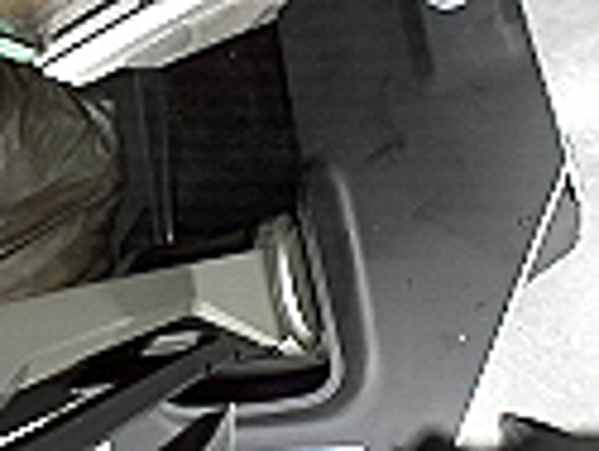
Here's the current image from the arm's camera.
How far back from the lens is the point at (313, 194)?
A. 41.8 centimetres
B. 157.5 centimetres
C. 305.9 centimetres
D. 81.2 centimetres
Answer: A. 41.8 centimetres
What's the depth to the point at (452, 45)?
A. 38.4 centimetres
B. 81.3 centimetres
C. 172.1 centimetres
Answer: A. 38.4 centimetres
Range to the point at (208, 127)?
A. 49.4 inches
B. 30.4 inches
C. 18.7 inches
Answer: C. 18.7 inches
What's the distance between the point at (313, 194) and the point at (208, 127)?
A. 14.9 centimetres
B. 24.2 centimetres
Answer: A. 14.9 centimetres
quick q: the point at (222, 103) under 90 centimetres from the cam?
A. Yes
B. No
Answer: A. Yes
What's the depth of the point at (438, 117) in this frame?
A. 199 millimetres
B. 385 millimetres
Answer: B. 385 millimetres
